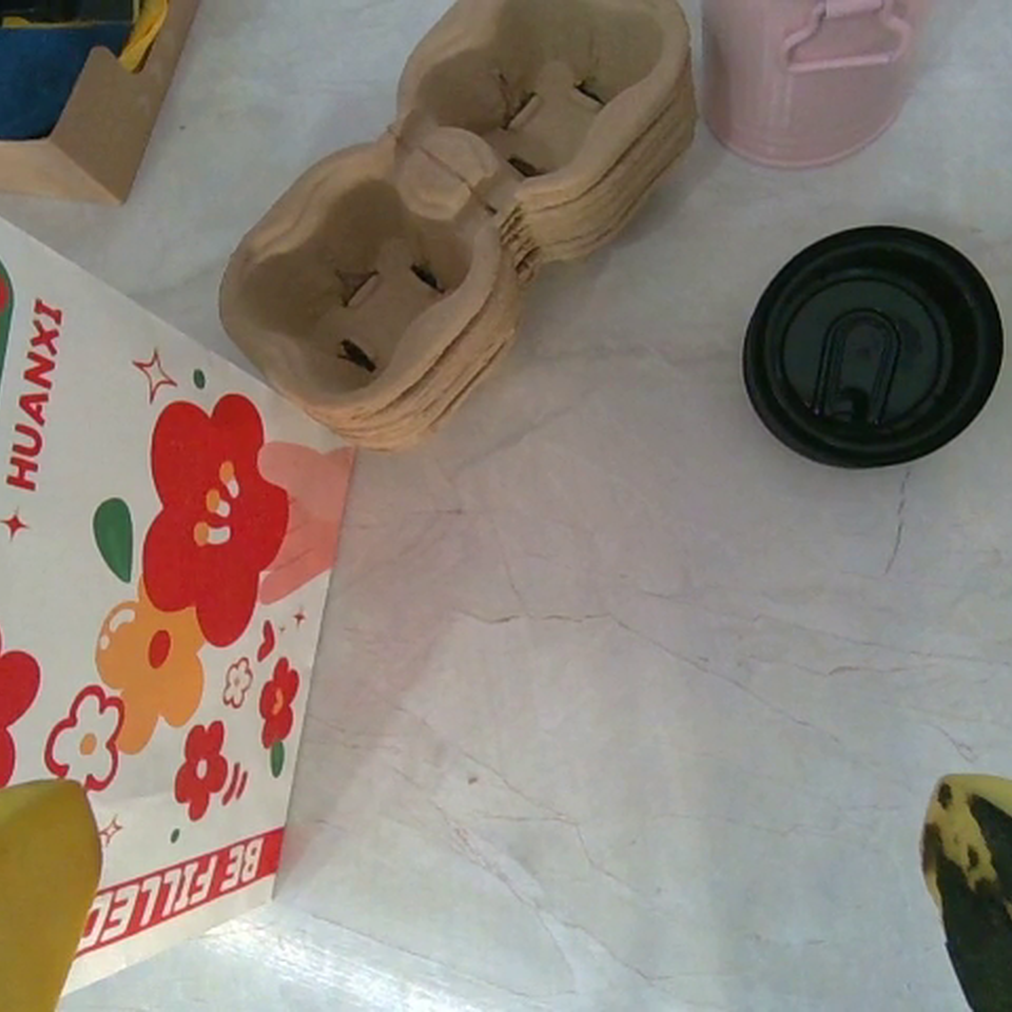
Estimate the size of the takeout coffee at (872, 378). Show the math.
Physical size: about 9.0 cm
Opposite edges: (872, 226), (872, 466)
Size in pixels = 466 - 226 = 240 px
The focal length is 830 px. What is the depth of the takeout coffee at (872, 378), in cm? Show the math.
Distance from the camera = focal length * physical size / size in pixels = 830 * 9.0 / 240 = 31.1 cm
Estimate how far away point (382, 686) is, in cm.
37.0
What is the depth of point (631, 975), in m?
0.32
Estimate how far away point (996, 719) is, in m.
0.31
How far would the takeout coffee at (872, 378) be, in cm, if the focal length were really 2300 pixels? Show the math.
Distance from the camera = focal length * physical size / size in pixels = 2300 * 9.0 / 240 = 86.2 cm
